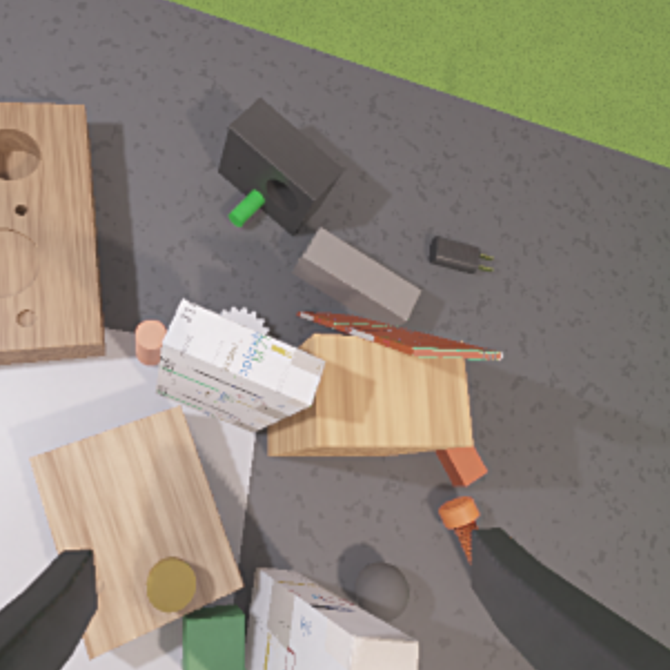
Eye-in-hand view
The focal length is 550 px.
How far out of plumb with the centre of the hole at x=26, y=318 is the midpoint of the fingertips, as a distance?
19 cm
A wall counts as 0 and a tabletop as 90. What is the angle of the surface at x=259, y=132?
89 degrees
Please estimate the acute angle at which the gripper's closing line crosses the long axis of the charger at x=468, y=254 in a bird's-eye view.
11 degrees
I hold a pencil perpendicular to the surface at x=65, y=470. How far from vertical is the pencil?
0 degrees
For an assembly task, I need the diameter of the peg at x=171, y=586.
3 cm
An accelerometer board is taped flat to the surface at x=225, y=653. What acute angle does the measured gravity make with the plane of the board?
90 degrees
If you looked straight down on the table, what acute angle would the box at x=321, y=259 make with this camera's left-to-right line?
27 degrees
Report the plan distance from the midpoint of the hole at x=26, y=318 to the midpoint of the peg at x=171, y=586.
21 cm
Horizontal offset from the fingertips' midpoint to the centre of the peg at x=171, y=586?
4 cm
